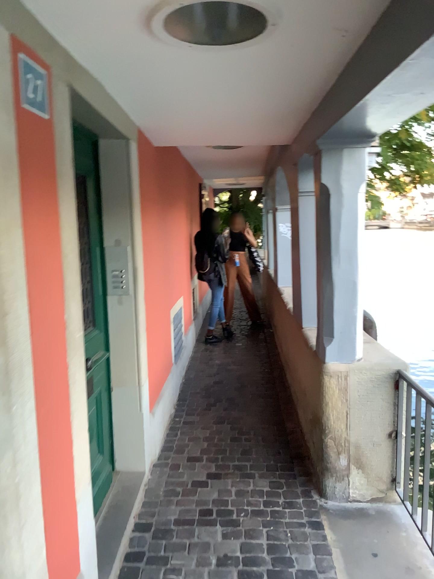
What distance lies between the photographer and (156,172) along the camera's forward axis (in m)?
3.56

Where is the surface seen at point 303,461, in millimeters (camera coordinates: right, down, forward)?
(541, 1109, 2992)

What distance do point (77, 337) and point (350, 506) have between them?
178cm

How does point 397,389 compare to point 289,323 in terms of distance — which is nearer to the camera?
point 397,389

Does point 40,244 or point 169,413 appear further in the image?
point 169,413

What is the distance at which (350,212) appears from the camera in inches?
95.7

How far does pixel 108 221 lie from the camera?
261 centimetres

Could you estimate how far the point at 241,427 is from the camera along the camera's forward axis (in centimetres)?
352

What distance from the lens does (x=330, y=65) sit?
175cm

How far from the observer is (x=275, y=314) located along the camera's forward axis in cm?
409

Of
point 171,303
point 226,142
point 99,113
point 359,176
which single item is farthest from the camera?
point 171,303

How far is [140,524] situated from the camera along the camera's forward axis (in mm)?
2410

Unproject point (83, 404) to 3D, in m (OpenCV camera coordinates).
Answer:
(-0.48, 0.44, 1.74)

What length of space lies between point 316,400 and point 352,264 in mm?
745

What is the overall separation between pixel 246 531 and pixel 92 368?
3.69 feet

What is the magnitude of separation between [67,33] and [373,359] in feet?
6.61

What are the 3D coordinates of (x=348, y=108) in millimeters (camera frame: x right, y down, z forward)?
(465, -614, 1692)

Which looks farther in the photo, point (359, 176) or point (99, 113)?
point (359, 176)

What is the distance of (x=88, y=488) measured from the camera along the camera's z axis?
1.79 m

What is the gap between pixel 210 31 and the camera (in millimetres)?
1453

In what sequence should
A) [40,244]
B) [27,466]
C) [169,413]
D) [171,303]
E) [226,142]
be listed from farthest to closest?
[171,303] → [169,413] → [226,142] → [40,244] → [27,466]

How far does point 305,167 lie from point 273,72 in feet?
4.12

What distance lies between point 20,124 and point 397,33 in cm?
98
